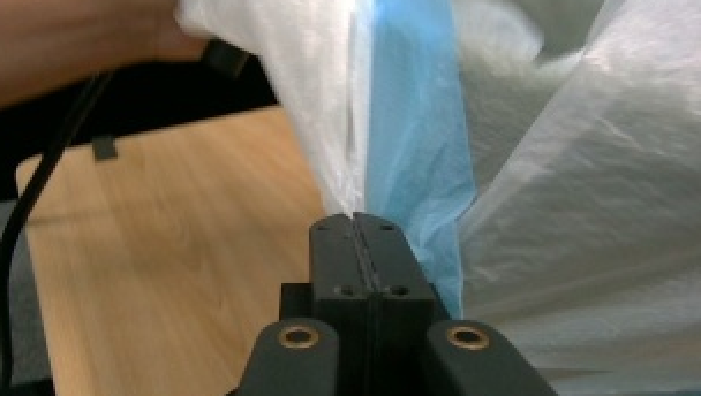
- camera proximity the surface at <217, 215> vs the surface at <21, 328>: The surface at <217, 215>
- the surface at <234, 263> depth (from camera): 34 centimetres
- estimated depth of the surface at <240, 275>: 33 centimetres
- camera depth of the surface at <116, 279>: 32 centimetres
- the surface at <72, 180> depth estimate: 42 centimetres
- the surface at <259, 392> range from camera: 6 centimetres
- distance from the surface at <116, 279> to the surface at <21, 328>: 99 centimetres
